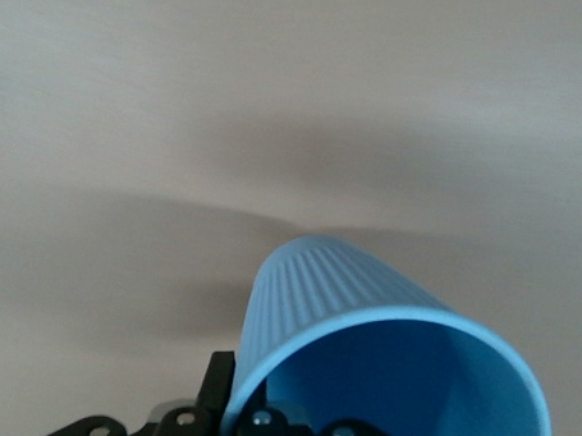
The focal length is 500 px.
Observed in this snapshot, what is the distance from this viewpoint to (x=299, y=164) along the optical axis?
238mm

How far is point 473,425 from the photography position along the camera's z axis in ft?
0.505

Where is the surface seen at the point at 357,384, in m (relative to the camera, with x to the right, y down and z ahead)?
(0.029, 0.074, 0.222)

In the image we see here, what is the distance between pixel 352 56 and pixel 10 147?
0.163 meters

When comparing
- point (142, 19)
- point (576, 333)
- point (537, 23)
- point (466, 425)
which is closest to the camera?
point (466, 425)

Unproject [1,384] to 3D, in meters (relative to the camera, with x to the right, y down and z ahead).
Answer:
(-0.148, 0.085, 0.246)

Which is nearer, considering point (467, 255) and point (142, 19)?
point (142, 19)

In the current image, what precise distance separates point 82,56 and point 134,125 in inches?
1.47

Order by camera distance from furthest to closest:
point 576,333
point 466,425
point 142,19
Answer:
point 576,333 > point 142,19 > point 466,425

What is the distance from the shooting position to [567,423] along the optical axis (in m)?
0.293

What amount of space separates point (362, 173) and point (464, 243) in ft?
0.218

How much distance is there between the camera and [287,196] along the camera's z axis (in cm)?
24.1

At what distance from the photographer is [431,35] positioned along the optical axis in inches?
9.12

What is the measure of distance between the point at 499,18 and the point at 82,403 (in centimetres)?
28.1

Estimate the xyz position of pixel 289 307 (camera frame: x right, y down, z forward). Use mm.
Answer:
(-1, 25, 139)

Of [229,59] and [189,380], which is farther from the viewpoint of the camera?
[189,380]

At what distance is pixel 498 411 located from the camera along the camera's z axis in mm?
144

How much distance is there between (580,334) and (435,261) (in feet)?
0.317

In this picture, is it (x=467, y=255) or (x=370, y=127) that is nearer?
(x=370, y=127)

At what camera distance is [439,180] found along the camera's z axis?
0.816 feet

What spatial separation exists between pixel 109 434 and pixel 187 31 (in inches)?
6.76

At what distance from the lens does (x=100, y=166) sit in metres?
0.227

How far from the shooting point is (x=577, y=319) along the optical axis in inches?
10.90
